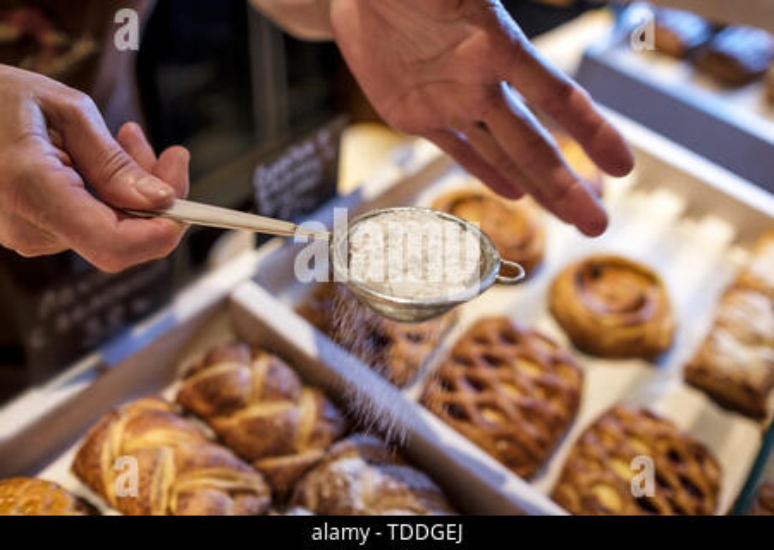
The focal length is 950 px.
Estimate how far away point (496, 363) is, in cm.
67.9
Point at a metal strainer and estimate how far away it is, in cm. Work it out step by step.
Pixel: (341, 255)
Edge pixels: (131, 210), (516, 282)
Size in the image = √((516 − 131)² + (282 − 210)²) = 392 px
True size ≈ 17.2 cm
Depth = focal length × true size / size in the image = 950 × 17.2 / 392 = 41.7 cm
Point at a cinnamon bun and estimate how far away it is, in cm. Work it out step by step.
Pixel: (613, 308)
Edge pixels: (554, 281), (673, 334)
Size in the image = √((673 − 554)² + (334 − 281)²) = 130 px
True size ≈ 10.1 cm
Depth = focal length × true size / size in the image = 950 × 10.1 / 130 = 73.8 cm
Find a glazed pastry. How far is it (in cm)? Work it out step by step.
Pixel: (165, 466)
Edge pixels: (83, 442), (270, 499)
Size in the image = √((270 − 83)² + (499 − 442)²) = 195 px
True size ≈ 11.5 cm
Depth = focal length × true size / size in the image = 950 × 11.5 / 195 = 56.0 cm
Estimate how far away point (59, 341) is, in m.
0.596
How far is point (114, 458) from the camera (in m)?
0.558
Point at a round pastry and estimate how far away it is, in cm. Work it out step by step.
Pixel: (623, 473)
Edge pixels: (565, 466), (721, 473)
Size in the image = √((721 − 565)² + (473 − 466)²) = 156 px
True size ≈ 10.2 cm
Depth = focal length × true size / size in the image = 950 × 10.2 / 156 = 62.1 cm
